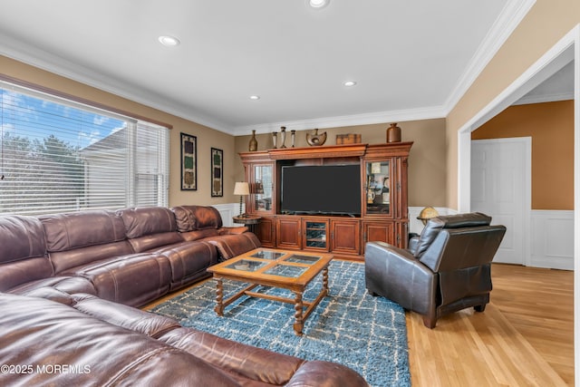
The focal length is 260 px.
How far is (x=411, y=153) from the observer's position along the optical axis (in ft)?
14.9

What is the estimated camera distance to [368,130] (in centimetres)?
479

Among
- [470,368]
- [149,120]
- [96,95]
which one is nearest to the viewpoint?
[470,368]

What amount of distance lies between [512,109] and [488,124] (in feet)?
1.20

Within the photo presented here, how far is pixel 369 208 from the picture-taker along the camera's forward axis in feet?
14.3

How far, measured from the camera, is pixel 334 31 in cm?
228

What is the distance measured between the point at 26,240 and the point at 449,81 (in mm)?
4814

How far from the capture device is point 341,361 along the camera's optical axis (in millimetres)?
1732

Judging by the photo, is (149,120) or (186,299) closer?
(186,299)

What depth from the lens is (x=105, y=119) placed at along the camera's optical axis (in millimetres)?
3354

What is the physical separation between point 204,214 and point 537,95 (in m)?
5.34

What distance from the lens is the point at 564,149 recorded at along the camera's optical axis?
3.74 meters

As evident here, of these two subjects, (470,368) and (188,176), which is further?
(188,176)

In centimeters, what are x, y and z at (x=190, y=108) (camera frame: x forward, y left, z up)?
(443, 172, 148)

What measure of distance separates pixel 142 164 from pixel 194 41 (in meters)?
2.17

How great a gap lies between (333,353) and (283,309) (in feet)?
2.42

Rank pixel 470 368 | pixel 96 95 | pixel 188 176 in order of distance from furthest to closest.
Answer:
1. pixel 188 176
2. pixel 96 95
3. pixel 470 368

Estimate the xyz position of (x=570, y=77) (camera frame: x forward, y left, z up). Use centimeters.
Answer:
(325, -357, 148)

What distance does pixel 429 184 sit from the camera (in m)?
4.44

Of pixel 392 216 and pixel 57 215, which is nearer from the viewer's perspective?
pixel 57 215

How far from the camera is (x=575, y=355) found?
4.41 feet

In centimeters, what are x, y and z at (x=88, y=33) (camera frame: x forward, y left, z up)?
(231, 183, 145)

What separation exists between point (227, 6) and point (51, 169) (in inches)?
102
